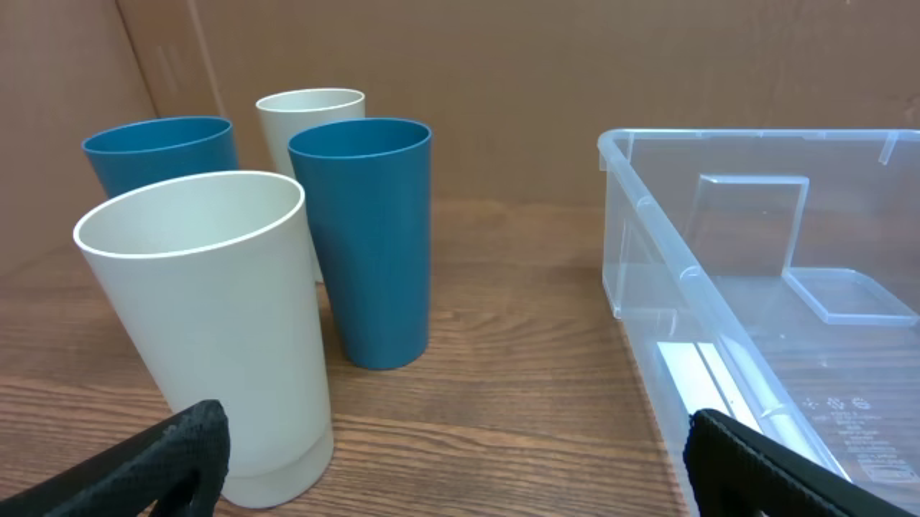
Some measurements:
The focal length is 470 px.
Would you say the blue cup at 362,157 or the container at 762,234 is farther from the camera? The container
Estimate the actual length of the white cup at 232,217. Report lengths in cm. 17.4 cm
Give the depth of the white cup at 232,217 relative to the camera. Report lengths in cm. 24.4 cm
